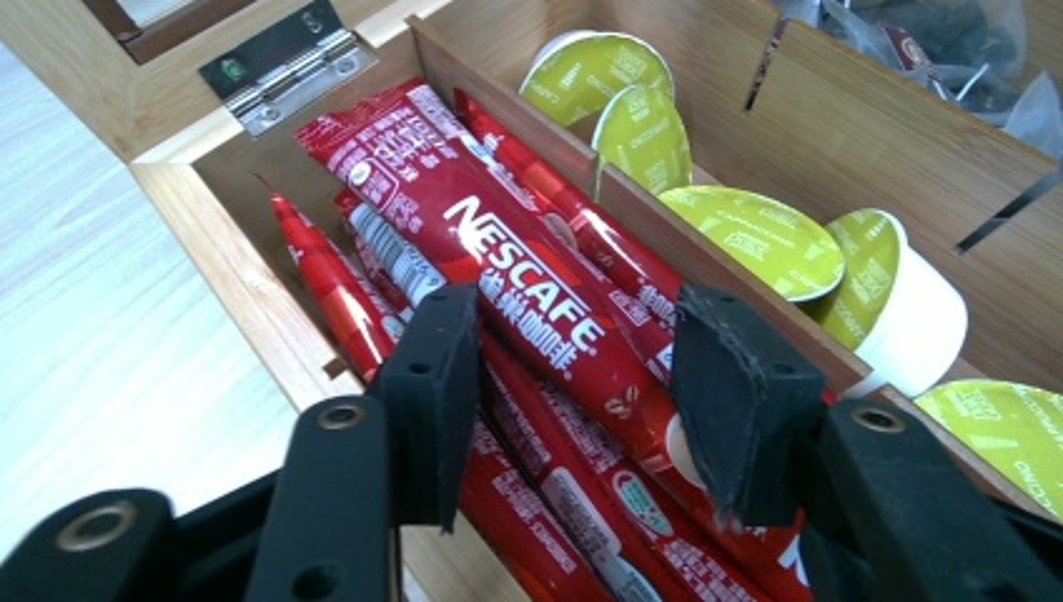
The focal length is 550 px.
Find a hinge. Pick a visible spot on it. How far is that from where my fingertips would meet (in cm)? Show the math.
Where the fingertips would meet: pixel (578, 337), depth ≈ 11.4 cm
Hinge: pixel (279, 71), depth ≈ 14.3 cm
Ahead = object depth - fingertip depth = 14.3 - 11.4 = 2.9 cm
Right of the fingertips ≈ -7.6 cm
Down from the fingertips ≈ -6.8 cm
Distance = sqrt(ahead^2 + right^2 + down^2) = sqrt(2.9^2 + (-7.6)^2 + (-6.8)^2) = 10.6 cm
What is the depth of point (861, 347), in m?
0.125
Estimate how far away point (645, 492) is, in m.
0.097
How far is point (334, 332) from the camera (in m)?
0.112
